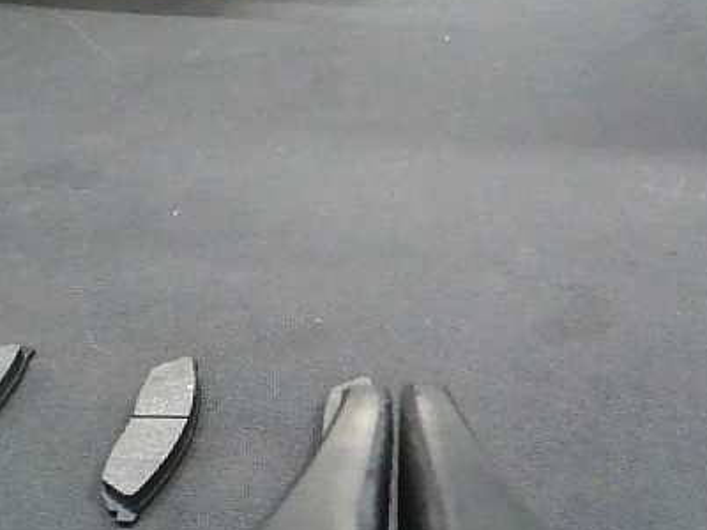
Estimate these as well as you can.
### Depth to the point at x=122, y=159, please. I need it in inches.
About 30.0 inches

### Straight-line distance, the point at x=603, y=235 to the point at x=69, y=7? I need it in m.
About 0.765 meters

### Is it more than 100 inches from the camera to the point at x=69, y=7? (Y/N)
N

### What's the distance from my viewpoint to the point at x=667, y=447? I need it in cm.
About 46.6 centimeters

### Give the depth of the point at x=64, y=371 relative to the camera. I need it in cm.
About 54.5 centimeters

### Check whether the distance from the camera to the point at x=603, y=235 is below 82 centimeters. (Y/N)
Y

